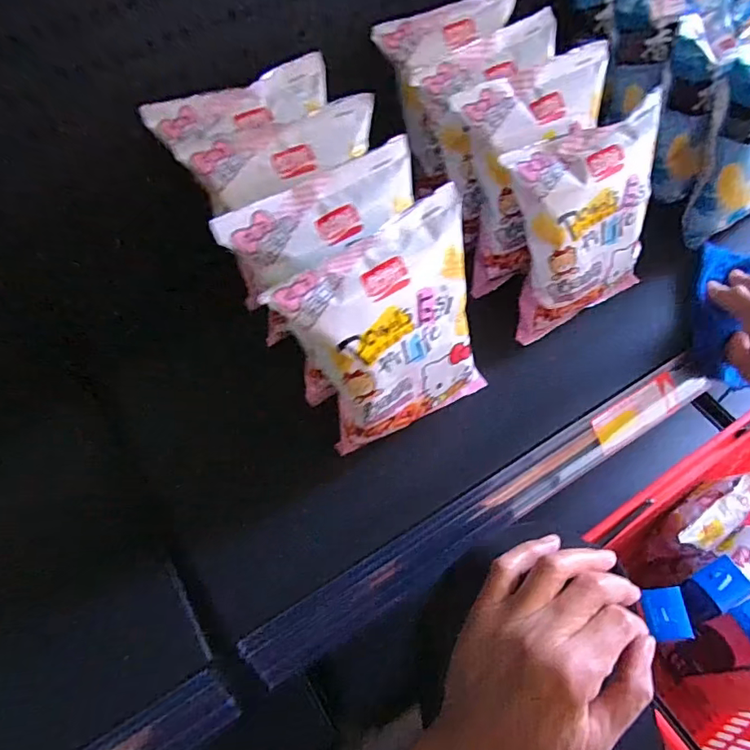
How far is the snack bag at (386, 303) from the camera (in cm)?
37.3
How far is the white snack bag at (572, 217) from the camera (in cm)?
42.9
